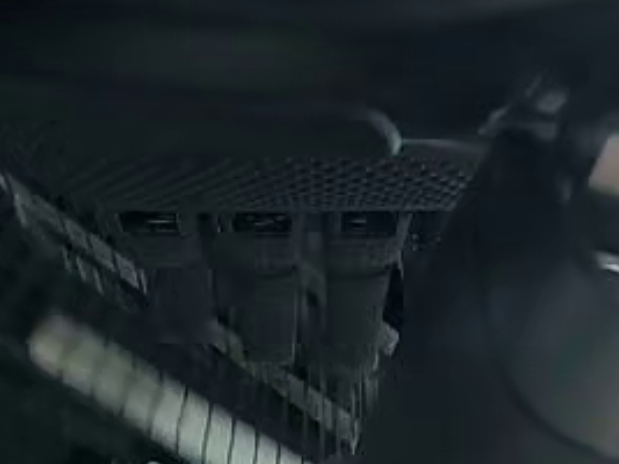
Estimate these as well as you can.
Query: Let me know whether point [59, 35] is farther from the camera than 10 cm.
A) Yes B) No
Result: B
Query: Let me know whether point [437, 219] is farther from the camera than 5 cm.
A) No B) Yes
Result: B
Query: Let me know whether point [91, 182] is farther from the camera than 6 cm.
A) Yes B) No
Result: A
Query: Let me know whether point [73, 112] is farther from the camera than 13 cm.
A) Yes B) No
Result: B
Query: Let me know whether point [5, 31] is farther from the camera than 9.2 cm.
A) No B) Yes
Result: A
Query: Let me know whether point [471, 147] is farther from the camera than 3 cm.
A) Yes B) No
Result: A
